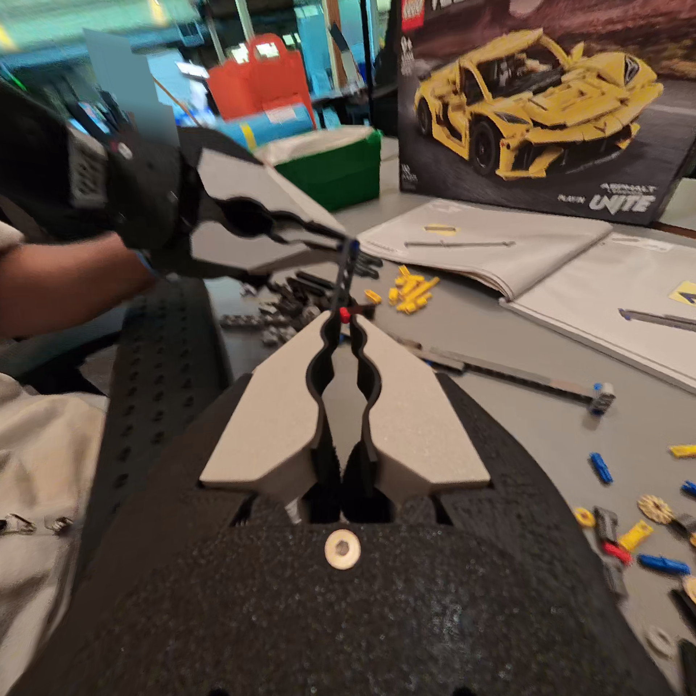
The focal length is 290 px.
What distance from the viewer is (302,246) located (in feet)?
0.570

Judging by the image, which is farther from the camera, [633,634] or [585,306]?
[585,306]

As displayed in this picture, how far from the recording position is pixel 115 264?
275mm

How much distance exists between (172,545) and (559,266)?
376mm

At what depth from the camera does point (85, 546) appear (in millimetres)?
165

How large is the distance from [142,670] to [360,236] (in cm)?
47.2

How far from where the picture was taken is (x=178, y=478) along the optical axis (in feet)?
0.212

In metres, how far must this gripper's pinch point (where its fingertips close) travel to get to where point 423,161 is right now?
0.488

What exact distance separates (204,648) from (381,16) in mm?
7396

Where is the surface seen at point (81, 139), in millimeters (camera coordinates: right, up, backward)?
(-147, 115, -161)

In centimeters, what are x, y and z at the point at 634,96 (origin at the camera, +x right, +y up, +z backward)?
(29.4, 25.8, -30.0)

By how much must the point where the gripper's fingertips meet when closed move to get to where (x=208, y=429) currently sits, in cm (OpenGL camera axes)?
(-3.6, -3.7, 7.6)

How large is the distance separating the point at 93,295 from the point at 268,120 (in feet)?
3.587

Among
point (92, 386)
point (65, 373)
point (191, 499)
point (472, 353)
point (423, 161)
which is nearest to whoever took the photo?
point (191, 499)

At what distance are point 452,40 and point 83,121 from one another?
3034 mm

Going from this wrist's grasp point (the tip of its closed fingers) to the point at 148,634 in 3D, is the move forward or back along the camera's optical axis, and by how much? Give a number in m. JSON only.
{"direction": "back", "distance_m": 0.111}

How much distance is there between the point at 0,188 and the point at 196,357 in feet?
0.550

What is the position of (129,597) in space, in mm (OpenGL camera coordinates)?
(-33, -38, -44)

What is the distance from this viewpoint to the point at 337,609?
1.69 inches

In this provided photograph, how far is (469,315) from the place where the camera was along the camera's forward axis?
283 millimetres

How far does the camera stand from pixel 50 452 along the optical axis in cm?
22.3

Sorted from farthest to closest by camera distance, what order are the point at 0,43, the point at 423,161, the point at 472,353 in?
1. the point at 0,43
2. the point at 423,161
3. the point at 472,353

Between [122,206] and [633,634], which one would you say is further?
[122,206]

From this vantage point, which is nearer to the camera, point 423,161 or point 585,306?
point 585,306

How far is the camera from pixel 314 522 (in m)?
0.175

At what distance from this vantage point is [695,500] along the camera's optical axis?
0.151 m

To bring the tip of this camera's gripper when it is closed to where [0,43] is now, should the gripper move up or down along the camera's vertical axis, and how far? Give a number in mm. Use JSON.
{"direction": "up", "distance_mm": 3885}
